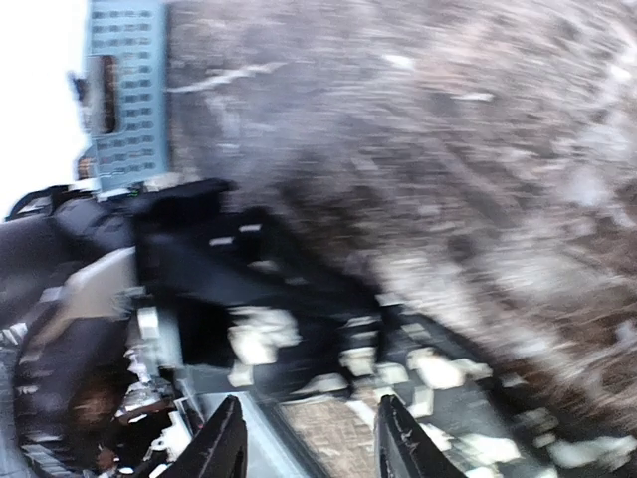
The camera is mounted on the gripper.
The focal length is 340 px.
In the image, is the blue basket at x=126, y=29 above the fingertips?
Yes.
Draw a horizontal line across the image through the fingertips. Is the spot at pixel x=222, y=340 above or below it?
The spot at pixel x=222, y=340 appears above the fingertips in the image.
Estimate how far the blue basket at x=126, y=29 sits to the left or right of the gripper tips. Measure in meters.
0.179 m to the left or so.
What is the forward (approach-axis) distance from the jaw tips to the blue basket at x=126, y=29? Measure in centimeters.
Roughly 25.6 cm ahead of the tips.
